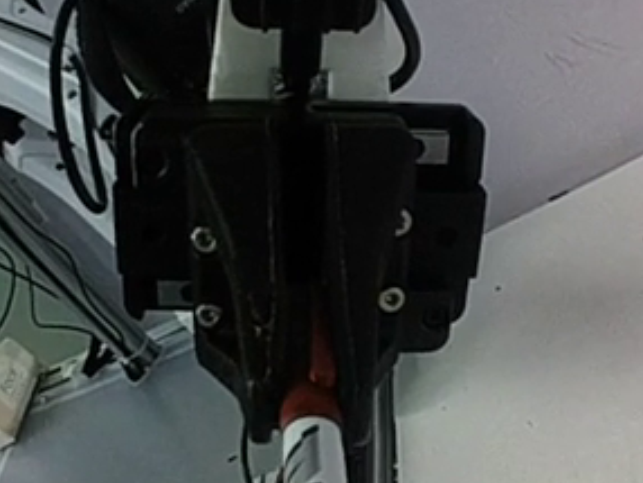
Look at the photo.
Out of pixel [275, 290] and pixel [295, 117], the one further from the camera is pixel [295, 117].
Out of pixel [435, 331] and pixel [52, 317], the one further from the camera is pixel [52, 317].
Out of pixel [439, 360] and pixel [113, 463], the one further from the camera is pixel [113, 463].
